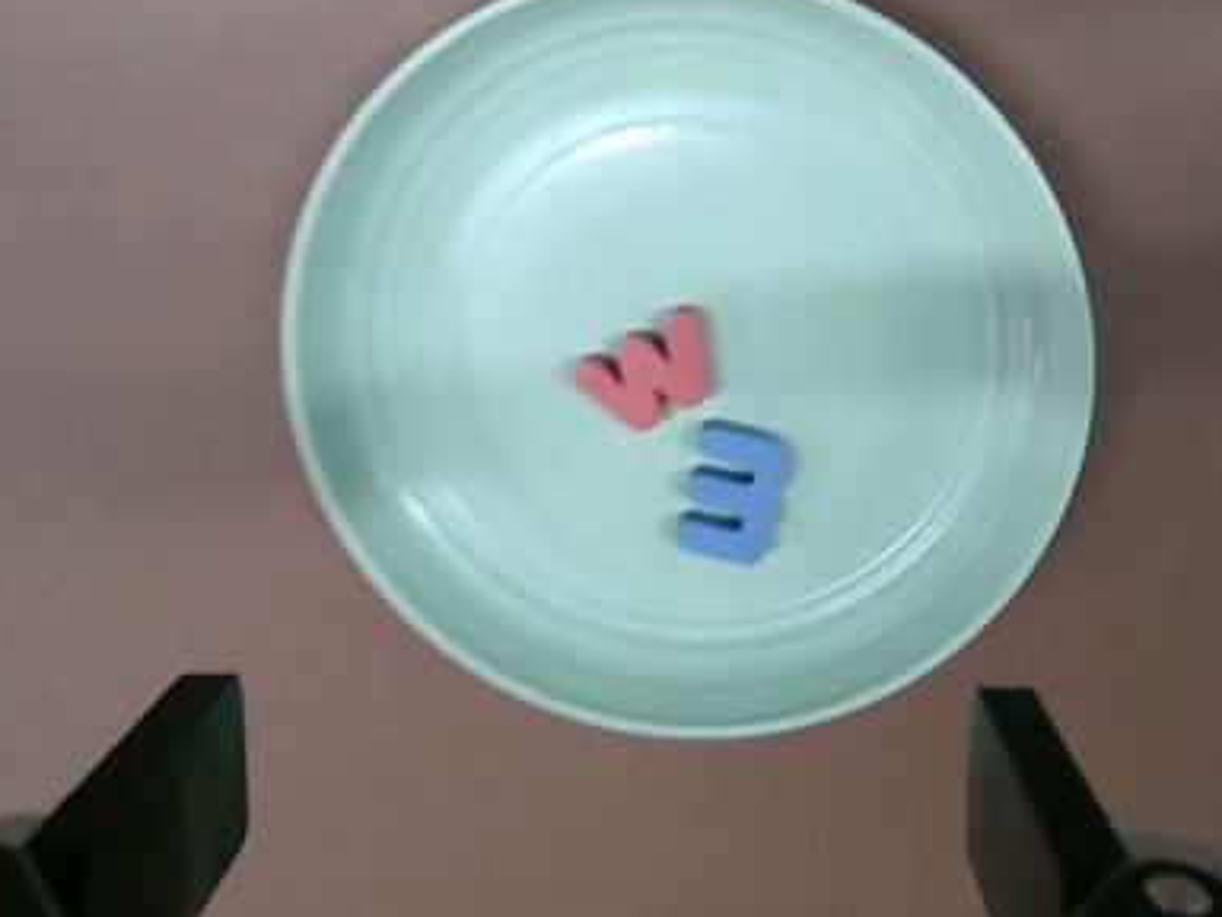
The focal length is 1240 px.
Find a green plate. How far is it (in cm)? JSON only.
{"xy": [631, 141], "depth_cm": 31.2}
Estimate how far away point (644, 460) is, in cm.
33.3
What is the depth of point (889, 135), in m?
0.299
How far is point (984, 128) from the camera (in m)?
0.279
